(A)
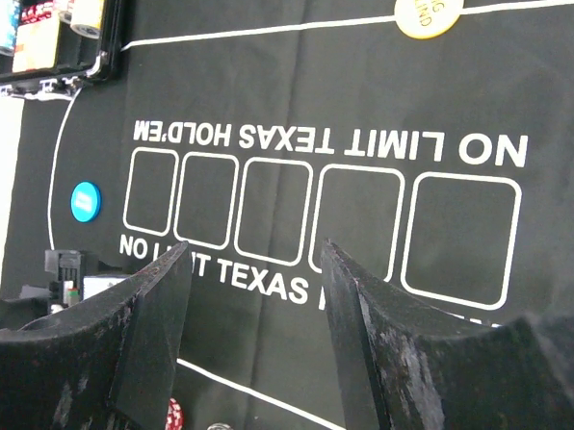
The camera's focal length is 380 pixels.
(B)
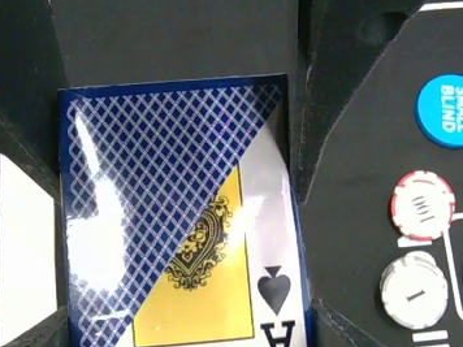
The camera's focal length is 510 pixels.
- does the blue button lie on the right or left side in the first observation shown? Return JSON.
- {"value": "left"}
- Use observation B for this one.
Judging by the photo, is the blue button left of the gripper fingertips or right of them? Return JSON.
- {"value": "right"}
